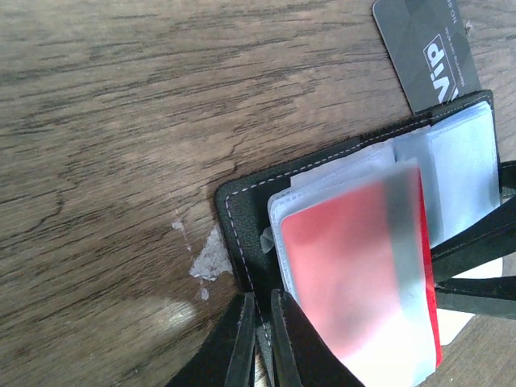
How far do I need to slide sideways to line up with the dark grey card?
Answer: Right by 6.8 centimetres.
My fingers vs the card holder at (240, 199): how far apart, left to right?
Answer: Left by 0.6 centimetres.
How far forward along the gripper's axis does the dark grey card sit relative to the gripper's fingertips?
Answer: 7.6 centimetres.
How much farther forward along the gripper's axis is the card holder at (240, 199) than the fingertips?
Answer: 1.0 centimetres.
Need the vertical delta between the gripper's pointing axis and the dark grey card in end-effector coordinates.
Answer: Up by 7.9 centimetres.
